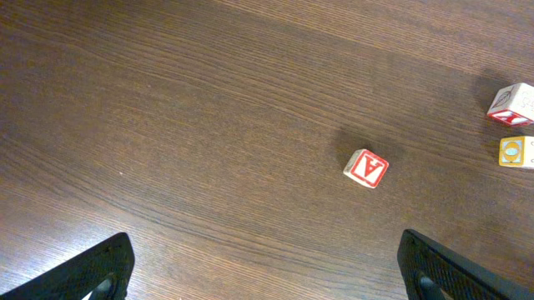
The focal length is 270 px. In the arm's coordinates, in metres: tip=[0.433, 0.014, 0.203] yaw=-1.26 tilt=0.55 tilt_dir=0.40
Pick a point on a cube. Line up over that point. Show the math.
Cube: pixel (365, 167)
Going straight down, the gripper lands at: (276, 197)
Gap right in the image: about 0.089 m
Gap up in the image: about 0.033 m
Image right, in the arm's axes = (cos(yaw), sin(yaw)) = (cos(-1.26), sin(-1.26)) = (0.306, -0.952)
Image up, in the arm's axes = (-sin(yaw), cos(yaw)) = (0.952, 0.306)
Move = gap right * image right + gap up * image up = 0.089 * (0.306, -0.952) + 0.033 * (0.952, 0.306) = (0.059, -0.075) m
Goal = tip + move = (0.433, 0.014) + (0.059, -0.075) = (0.492, -0.061) m
Distance to move = sqrt(0.059^2 + (-0.075)^2) = 0.095 m
Lined up to begin with (within 0.02 m)? 0.095 >= 0.02, so no
